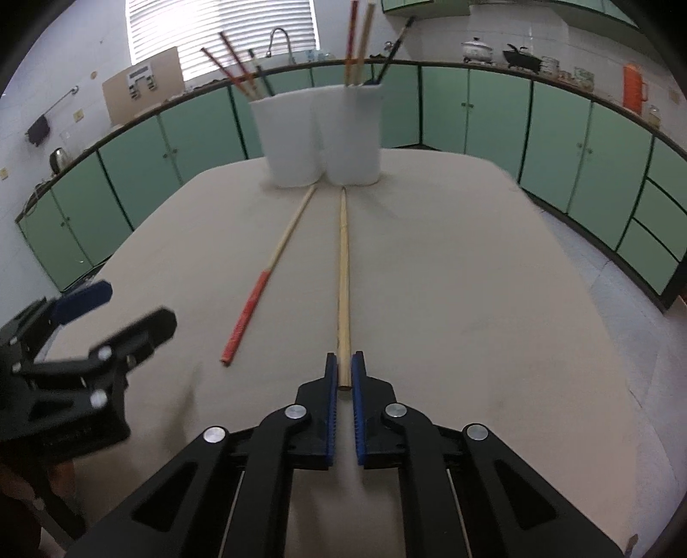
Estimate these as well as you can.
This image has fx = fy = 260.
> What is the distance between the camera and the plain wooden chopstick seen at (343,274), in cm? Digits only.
18.3
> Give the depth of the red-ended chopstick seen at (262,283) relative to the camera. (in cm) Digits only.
18.7
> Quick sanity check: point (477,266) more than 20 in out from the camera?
no
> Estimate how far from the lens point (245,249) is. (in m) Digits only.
0.227
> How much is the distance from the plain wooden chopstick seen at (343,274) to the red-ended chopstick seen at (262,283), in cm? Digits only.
6.0
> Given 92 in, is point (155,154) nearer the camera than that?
yes
